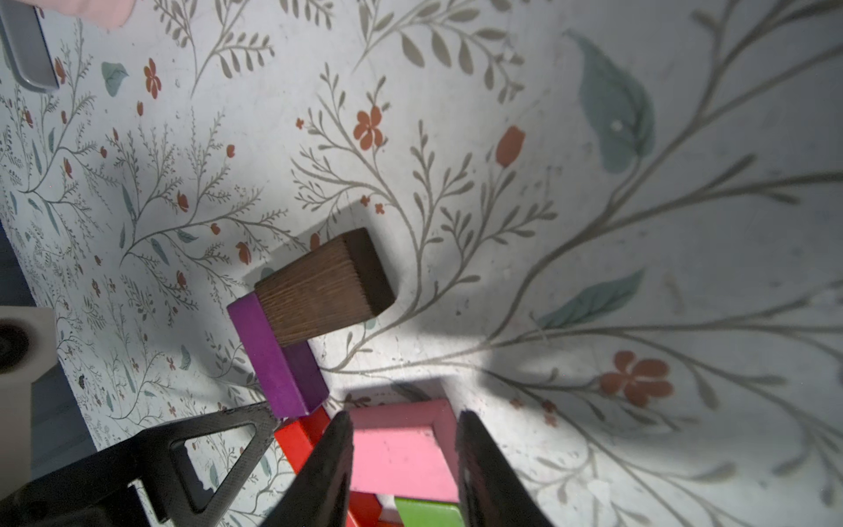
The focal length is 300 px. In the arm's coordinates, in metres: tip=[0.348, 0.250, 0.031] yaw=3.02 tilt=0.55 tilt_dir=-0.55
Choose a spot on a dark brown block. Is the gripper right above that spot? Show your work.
Dark brown block: pixel (329, 291)
Going straight down, the gripper lands at: (422, 410)
Gap right in the image ≈ -0.035 m
Gap up in the image ≈ 0.036 m
Image right, in the arm's axes = (cos(yaw), sin(yaw)) = (cos(3.02), sin(3.02)) = (-0.993, 0.121)
Image up, in the arm's axes = (-sin(yaw), cos(yaw)) = (-0.121, -0.993)
Move = gap right × image right + gap up × image up = -0.035 × (-0.993, 0.121) + 0.036 × (-0.121, -0.993) = (0.030, -0.040) m
Target = tip + move = (0.348, 0.250) + (0.030, -0.040) = (0.378, 0.210) m
Length of the move = √(0.030² + (-0.040)²) = 0.050 m
Lined up (within 0.02 m)? 0.050 ≥ 0.02, so no
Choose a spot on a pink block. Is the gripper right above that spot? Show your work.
Pink block: pixel (405, 436)
Going straight down, the gripper lands at: (422, 410)
Gap right in the image ≈ -0.004 m
Gap up in the image ≈ -0.008 m
Image right, in the arm's axes = (cos(yaw), sin(yaw)) = (cos(3.02), sin(3.02)) = (-0.993, 0.121)
Image up, in the arm's axes = (-sin(yaw), cos(yaw)) = (-0.121, -0.993)
Move = gap right × image right + gap up × image up = -0.004 × (-0.993, 0.121) + (-0.008) × (-0.121, -0.993) = (0.005, 0.007) m
Target = tip + move = (0.348, 0.250) + (0.005, 0.007) = (0.353, 0.257) m
Length of the move = √(0.005² + 0.007²) = 0.009 m
Lined up (within 0.02 m)? 0.009 < 0.02, so yes
